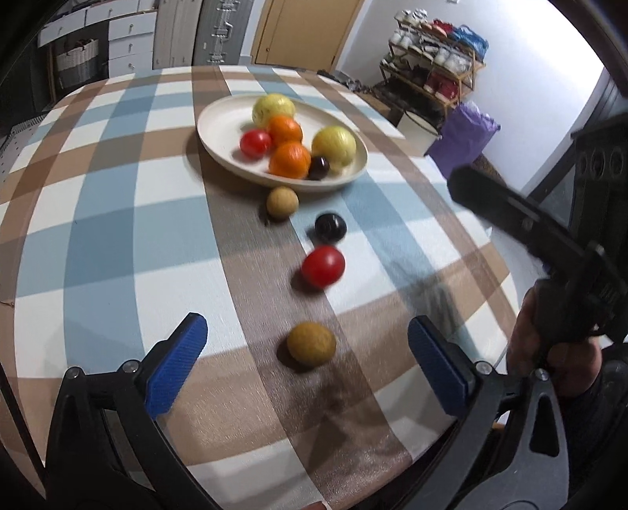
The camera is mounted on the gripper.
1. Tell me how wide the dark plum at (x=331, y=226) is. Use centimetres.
Roughly 3.0 centimetres.
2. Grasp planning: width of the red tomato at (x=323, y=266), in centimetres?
I'd estimate 3.6 centimetres.
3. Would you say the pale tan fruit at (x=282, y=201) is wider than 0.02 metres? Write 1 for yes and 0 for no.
1
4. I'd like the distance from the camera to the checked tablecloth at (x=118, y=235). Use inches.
The depth is 6.4 inches.
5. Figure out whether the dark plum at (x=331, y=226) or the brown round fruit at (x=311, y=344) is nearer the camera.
Pretty sure it's the brown round fruit.
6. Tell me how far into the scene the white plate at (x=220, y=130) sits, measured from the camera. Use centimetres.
The camera is 27.4 centimetres from the white plate at (x=220, y=130).
